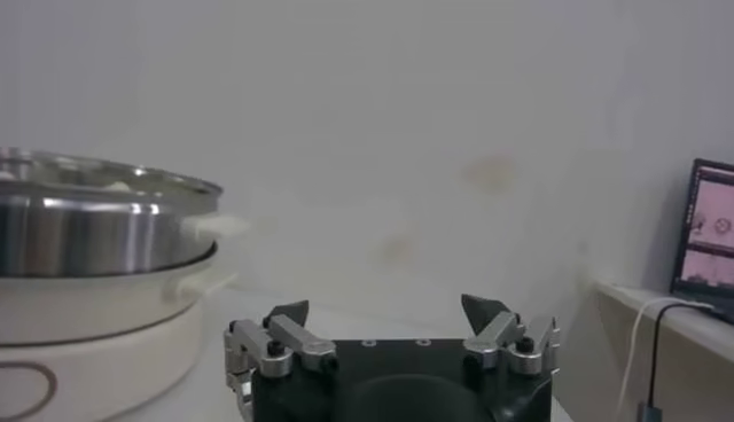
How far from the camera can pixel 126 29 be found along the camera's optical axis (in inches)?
28.39

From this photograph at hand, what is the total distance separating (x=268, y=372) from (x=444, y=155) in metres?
0.623

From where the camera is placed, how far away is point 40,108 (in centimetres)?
73.1

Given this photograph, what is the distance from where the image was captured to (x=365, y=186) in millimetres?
721

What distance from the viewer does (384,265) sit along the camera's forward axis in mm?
735

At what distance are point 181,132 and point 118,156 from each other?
134mm

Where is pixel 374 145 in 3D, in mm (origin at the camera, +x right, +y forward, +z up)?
(9, 713, 137)

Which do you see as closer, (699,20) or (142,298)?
(142,298)

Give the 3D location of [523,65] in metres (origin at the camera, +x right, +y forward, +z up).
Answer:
(0.284, 0.694, 0.281)

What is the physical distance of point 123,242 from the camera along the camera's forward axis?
0.321 meters

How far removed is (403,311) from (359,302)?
8.8cm

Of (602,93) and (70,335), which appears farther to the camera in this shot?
(602,93)

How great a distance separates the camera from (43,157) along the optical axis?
1.617 feet

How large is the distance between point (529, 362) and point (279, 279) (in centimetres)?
64.7

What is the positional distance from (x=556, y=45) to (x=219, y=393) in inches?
30.57

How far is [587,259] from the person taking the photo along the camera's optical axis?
2.394ft

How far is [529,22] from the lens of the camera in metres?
0.688

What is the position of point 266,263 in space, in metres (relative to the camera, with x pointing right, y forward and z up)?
(-0.202, 0.740, -0.088)

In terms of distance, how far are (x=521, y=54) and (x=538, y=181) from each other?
0.778ft

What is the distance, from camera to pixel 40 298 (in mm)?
291

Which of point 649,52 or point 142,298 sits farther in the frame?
point 649,52
